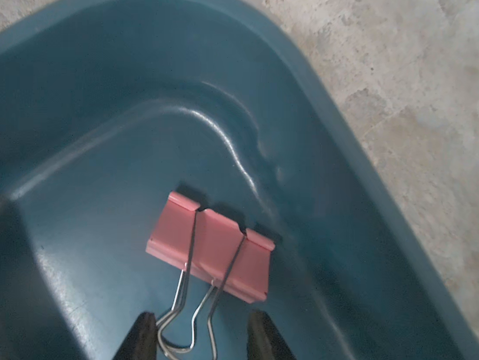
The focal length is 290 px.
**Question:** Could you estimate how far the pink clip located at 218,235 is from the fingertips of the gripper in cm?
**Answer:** 3.9

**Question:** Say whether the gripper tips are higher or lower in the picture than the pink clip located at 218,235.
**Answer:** lower

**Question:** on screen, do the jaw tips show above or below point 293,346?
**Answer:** above

